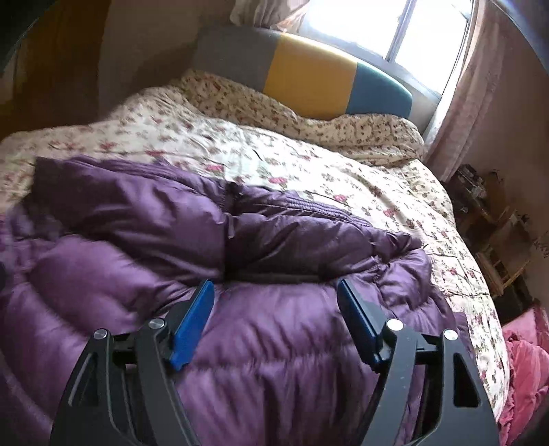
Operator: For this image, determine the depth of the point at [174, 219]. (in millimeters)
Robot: 119 millimeters
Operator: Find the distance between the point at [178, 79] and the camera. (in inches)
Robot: 26.9 inches
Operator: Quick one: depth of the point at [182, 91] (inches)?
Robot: 27.0 inches
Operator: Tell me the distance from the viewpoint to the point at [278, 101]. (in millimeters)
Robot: 777 millimeters
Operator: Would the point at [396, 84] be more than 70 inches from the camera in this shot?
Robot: Nope
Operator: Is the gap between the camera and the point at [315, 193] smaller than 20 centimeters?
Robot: Nope
